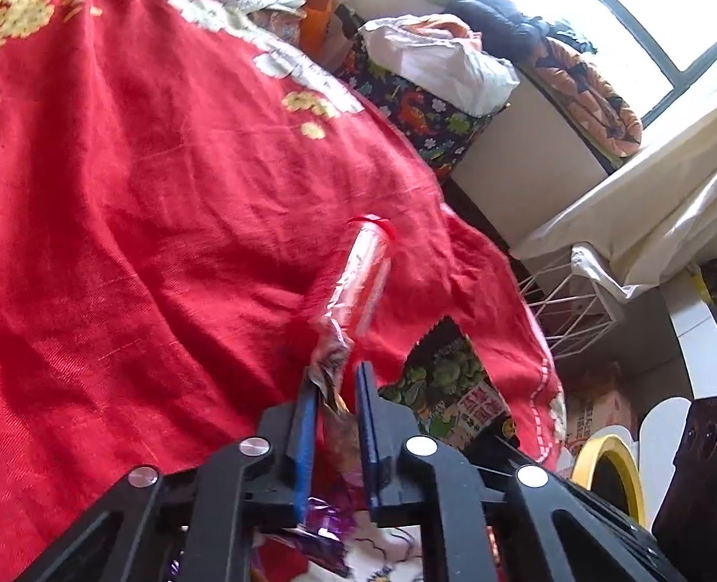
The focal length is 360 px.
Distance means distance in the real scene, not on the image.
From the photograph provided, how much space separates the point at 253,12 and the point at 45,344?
116.4 cm

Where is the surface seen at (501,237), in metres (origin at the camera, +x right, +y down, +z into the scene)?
(0.608, -0.227, 1.437)

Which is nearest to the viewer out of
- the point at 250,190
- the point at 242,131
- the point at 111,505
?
the point at 111,505

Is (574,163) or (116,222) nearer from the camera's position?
(116,222)

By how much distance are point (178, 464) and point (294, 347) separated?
6.6 cm

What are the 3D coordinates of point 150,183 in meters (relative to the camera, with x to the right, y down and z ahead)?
(-0.097, -0.051, 0.144)

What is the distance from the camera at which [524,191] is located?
1294mm

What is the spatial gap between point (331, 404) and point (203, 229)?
3.76 inches

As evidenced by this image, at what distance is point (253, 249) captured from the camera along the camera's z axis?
0.163 metres

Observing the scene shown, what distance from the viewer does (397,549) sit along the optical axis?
0.132m

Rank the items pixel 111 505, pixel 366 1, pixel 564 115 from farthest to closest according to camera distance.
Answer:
pixel 366 1 > pixel 564 115 > pixel 111 505

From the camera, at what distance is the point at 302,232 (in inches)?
7.35

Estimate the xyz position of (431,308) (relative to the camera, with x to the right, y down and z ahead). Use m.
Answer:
(0.048, 0.011, 0.231)

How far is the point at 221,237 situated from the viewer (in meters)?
0.153

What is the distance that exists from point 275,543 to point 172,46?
1.057 feet

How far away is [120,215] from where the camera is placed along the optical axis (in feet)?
0.420

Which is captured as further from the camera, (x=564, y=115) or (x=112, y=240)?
(x=564, y=115)

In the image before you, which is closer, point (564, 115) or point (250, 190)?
point (250, 190)

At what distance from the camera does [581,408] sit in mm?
1078

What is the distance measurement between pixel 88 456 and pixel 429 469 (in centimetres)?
10.0

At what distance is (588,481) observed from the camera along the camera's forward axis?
229mm

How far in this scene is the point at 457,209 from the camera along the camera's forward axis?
1.490 m

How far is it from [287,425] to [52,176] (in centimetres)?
13.7
